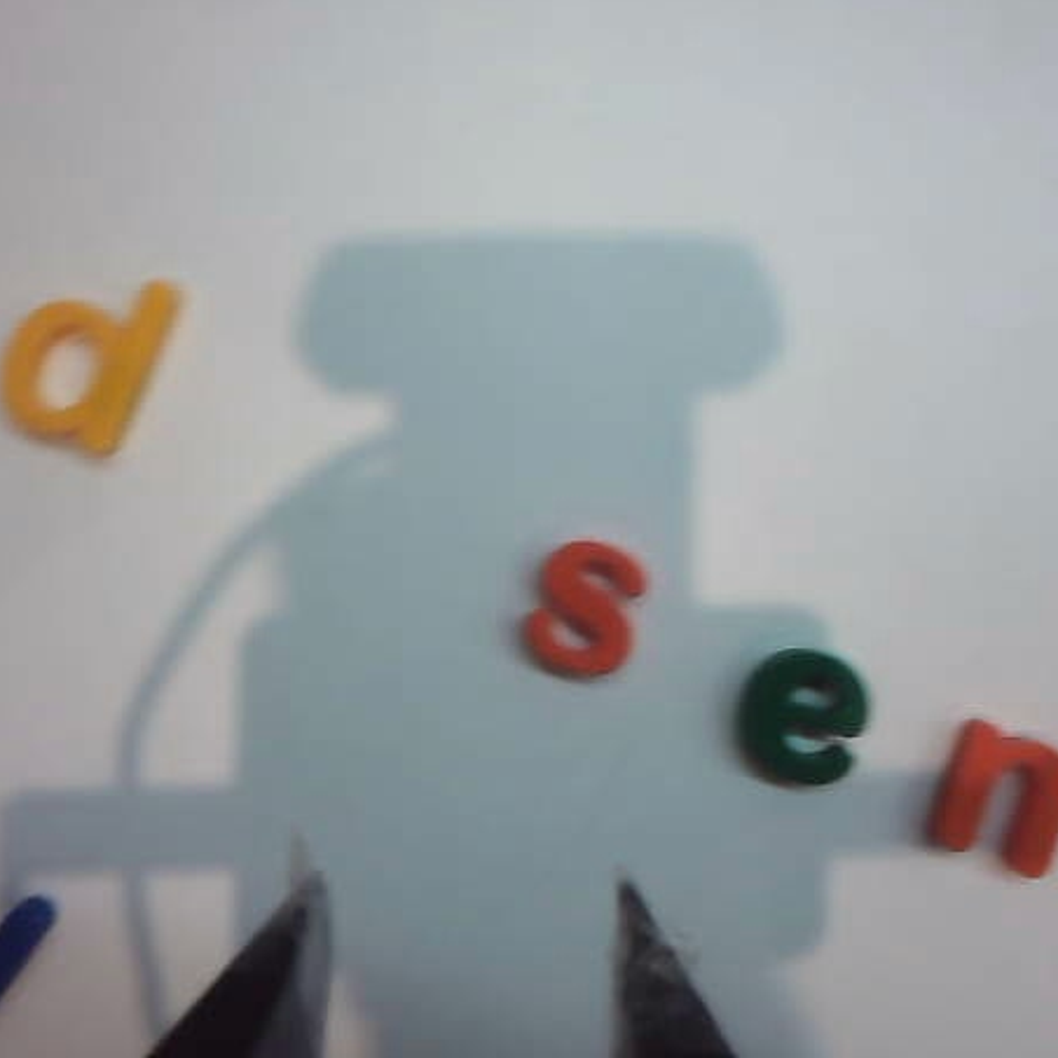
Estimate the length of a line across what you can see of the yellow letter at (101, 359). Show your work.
Real size ~ 2.3 cm
Opposite edges: (21, 325), (146, 378)
Size in pixels = sqrt((146 - 21)**2 + (378 - 325)**2) = 136 px
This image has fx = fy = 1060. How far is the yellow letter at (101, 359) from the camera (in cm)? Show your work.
Distance from the camera = focal length * real size / size in pixels = 1060 * 2.3 / 136 = 17.9 cm
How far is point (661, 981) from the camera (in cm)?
8.2
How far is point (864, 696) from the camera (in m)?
0.19
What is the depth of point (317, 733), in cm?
19.1
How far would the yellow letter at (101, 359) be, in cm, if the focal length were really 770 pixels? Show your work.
Distance from the camera = focal length * real size / size in pixels = 770 * 2.3 / 136 = 13.0 cm
